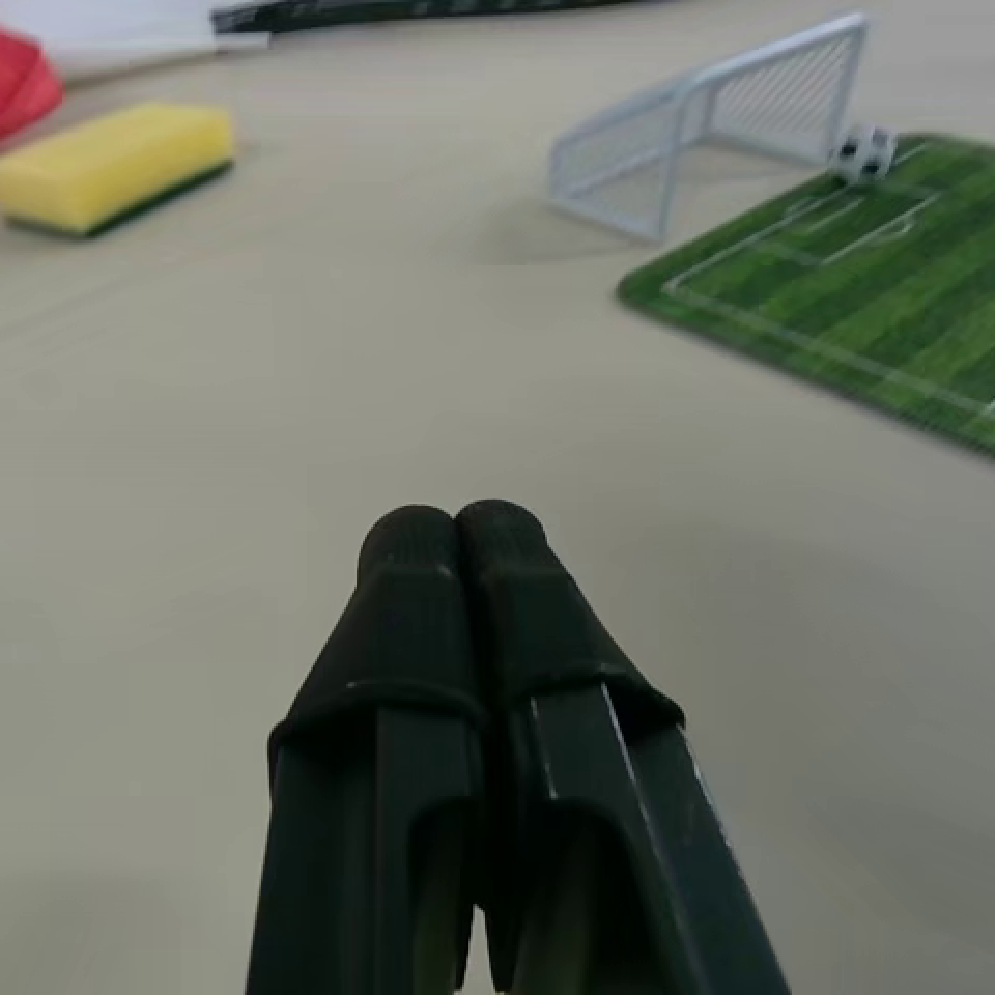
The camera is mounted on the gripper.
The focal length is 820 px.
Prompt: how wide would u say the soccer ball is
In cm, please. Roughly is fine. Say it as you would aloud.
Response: Two centimetres.

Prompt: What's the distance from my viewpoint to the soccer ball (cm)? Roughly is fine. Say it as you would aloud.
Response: Thirty-one centimetres.

